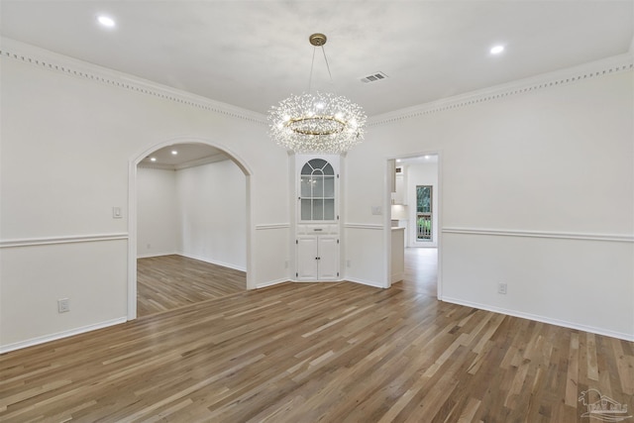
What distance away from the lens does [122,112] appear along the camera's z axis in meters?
3.55

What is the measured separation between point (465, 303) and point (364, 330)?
179cm

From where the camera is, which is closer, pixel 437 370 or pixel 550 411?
pixel 550 411

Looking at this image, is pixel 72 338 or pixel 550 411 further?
pixel 72 338

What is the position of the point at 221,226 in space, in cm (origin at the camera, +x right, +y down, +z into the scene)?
(-229, 36, 711)

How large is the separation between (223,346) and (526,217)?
384 centimetres

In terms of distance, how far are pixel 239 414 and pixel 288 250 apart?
3566 mm

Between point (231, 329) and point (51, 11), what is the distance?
10.9ft

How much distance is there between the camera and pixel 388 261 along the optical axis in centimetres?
505

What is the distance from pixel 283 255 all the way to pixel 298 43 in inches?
140

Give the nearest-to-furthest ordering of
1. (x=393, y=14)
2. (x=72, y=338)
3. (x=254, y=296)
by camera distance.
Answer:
(x=393, y=14) < (x=72, y=338) < (x=254, y=296)

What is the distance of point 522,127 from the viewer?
372 centimetres

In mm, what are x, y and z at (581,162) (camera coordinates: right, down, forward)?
(2989, -548, 3352)

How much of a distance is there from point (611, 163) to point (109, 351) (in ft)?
18.1

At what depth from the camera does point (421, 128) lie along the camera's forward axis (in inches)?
181

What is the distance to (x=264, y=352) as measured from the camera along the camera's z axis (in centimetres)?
284

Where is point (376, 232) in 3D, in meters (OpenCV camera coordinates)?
(1.03, 0.36, 5.12)

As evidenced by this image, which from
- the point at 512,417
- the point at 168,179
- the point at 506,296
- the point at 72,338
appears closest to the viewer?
the point at 512,417

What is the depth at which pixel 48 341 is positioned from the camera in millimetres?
3041

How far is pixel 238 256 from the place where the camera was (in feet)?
21.8

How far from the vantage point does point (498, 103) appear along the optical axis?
3.88 metres

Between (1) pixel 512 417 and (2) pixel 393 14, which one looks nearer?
(1) pixel 512 417

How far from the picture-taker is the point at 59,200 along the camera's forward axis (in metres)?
3.13
